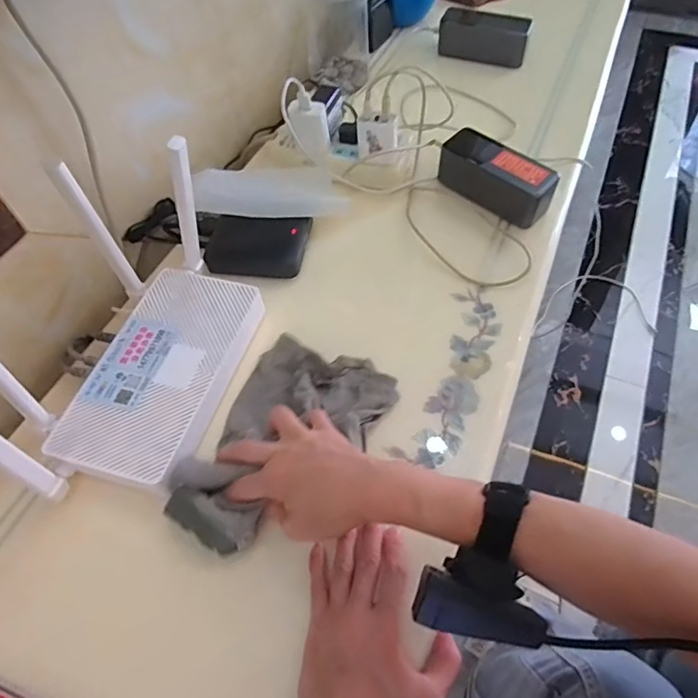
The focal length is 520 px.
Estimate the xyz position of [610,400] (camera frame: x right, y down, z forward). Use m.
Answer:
(0.521, 0.103, 0.999)

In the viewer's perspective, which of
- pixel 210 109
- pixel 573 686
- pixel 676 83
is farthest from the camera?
pixel 676 83

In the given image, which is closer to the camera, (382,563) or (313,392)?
(382,563)

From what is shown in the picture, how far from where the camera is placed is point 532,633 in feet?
0.907

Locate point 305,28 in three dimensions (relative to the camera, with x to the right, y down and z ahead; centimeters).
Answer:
(-5.7, -43.7, 71.7)

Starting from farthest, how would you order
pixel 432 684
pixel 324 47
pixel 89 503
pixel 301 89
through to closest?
pixel 324 47 → pixel 301 89 → pixel 89 503 → pixel 432 684

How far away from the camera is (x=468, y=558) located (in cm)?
28.6

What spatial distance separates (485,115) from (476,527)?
608 millimetres

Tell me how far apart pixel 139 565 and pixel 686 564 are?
44.0cm

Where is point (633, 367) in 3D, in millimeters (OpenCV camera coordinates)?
(593, 40, 1044)

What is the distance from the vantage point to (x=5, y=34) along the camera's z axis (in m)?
0.420

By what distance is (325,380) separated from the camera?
1.545 feet

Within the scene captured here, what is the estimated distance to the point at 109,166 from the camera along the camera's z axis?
0.540 meters

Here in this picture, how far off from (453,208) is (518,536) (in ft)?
1.354

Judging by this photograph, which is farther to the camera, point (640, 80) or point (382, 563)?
point (640, 80)

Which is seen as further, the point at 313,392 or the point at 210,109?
the point at 210,109

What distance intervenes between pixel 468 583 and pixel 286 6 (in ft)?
2.368

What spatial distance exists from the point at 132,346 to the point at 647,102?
1.805 meters

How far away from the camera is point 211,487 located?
40.6cm

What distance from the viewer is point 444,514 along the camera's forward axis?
309mm

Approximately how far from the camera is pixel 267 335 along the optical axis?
515mm

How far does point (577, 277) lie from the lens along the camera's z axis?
1.203 metres

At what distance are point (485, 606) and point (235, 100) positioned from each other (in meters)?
0.658
